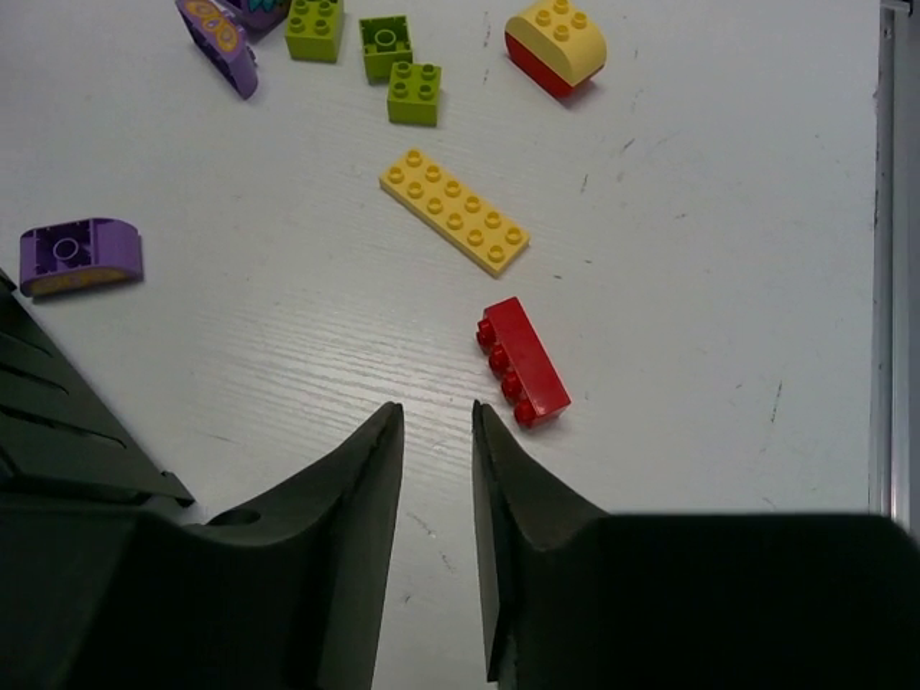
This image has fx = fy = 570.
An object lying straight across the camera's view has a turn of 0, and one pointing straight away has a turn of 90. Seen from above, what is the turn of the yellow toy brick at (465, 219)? 41°.
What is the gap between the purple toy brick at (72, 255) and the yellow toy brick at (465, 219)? 14.4 cm.
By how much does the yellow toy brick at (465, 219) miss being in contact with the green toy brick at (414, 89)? 3.1 cm.
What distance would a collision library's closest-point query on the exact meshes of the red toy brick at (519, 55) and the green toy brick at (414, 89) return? 5.3 cm.
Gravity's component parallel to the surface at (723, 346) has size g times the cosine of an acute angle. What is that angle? 90°.
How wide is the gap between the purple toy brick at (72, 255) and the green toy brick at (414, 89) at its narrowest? 16.8 cm.
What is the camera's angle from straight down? 19°.
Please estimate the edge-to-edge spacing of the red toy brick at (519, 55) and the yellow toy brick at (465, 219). 9.7 cm.
